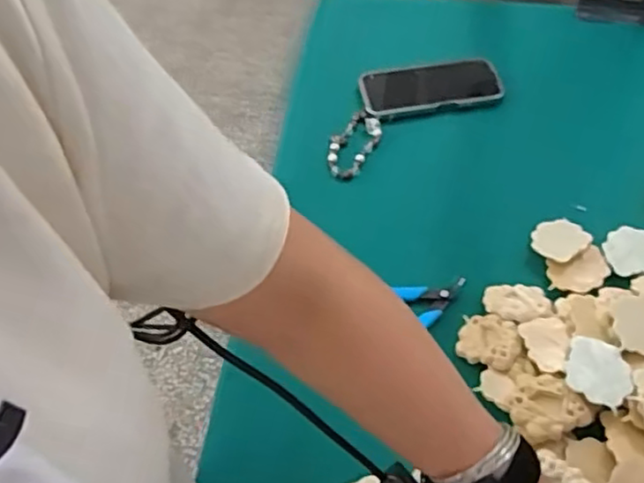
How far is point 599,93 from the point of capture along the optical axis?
794 millimetres

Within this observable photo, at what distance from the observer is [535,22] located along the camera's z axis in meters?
0.912

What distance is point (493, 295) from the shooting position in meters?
0.602

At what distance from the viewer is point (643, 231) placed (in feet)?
2.086

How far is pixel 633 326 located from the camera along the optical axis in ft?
1.744

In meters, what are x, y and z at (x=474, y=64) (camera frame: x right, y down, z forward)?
(0.199, -0.220, 0.840)

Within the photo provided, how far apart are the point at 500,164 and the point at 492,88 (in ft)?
0.409

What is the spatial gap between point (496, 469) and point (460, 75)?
0.599 metres

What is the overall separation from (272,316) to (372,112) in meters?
0.502

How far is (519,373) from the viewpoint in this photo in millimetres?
535

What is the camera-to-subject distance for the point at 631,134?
73.4cm

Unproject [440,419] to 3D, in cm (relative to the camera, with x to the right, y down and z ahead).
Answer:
(6.6, 9.8, 34.0)

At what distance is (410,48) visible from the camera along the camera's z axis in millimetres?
874

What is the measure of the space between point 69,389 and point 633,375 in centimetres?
45.4

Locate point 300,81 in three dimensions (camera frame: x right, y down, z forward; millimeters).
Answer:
(-17, -185, 824)

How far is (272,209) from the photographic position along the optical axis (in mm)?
315
